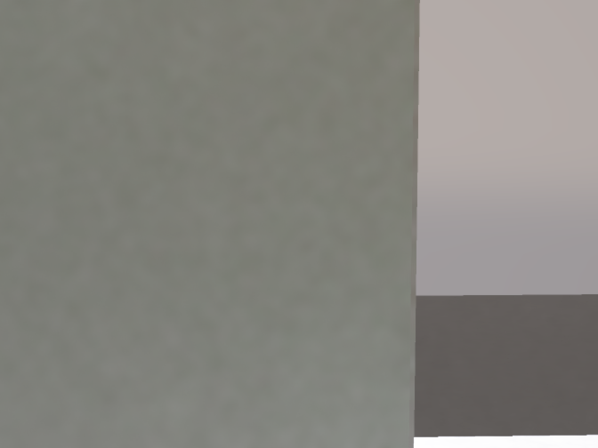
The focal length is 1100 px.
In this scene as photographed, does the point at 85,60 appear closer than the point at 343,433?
Yes

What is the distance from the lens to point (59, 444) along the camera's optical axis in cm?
68.4

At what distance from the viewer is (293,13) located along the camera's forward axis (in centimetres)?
69.0

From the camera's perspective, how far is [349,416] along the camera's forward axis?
733mm

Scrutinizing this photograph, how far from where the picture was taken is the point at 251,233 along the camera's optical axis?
0.700 meters

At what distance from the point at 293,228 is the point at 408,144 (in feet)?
0.310

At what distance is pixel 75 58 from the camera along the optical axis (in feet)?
2.159

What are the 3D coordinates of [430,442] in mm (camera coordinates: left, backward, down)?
(-138, -1151, 229)

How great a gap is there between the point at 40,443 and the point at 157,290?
119 millimetres

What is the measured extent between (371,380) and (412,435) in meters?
0.052

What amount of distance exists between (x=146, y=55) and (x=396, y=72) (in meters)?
0.162

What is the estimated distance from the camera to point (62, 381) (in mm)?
680

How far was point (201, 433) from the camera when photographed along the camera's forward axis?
2.320 ft

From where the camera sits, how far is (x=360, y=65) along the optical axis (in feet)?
2.314

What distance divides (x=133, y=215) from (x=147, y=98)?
0.239 feet

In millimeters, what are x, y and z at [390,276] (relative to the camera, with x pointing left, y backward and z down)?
(-61, -728, 35)

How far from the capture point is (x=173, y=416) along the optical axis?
0.701 meters

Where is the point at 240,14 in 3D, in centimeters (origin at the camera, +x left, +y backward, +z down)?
(3.6, -68.1, -13.0)

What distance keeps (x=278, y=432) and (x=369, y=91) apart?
231 mm
